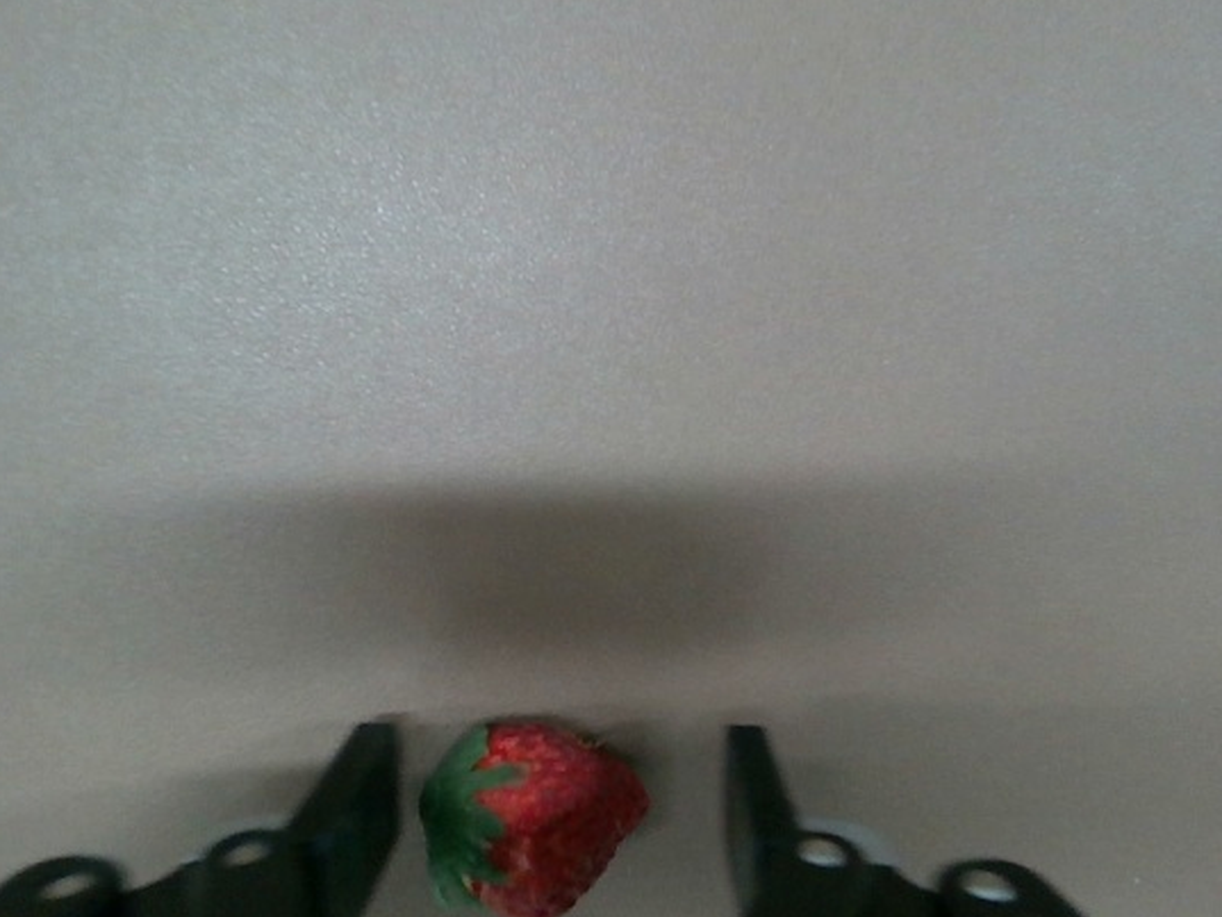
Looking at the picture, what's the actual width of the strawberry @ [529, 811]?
3.2 cm
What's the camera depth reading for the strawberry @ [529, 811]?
13.9 cm
